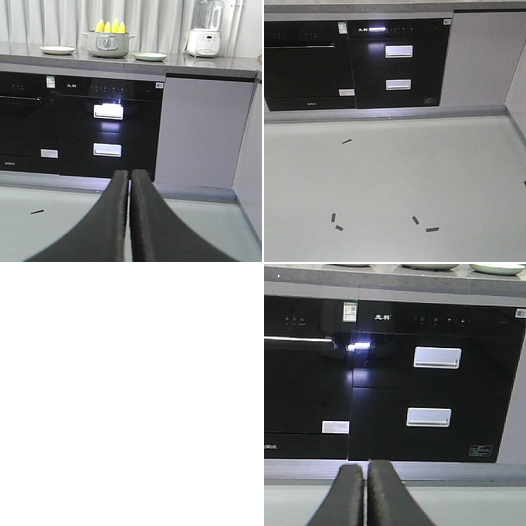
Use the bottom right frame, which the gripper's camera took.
Tell me the distance from the camera to the spot at pixel x=468, y=511.
Answer: It's about 1.60 meters away.
Tell me the distance from the camera to the green plate at pixel x=496, y=267.
Answer: It's about 1.49 meters away.
Tell me the distance from the camera to the spot at pixel x=418, y=462.
Answer: It's about 1.70 meters away.
Tell me the distance from the camera to the spot at pixel x=451, y=519.
Answer: It's about 1.56 meters away.
Tell me the distance from the camera to the spot at pixel x=339, y=312.
Answer: It's about 1.39 meters away.
Tell me the distance from the camera to the spot at pixel x=307, y=348.
Answer: It's about 1.42 meters away.
what's the real distance the spot at pixel x=468, y=511 to the green plate at pixel x=496, y=267
Answer: About 0.87 meters, straight-line.
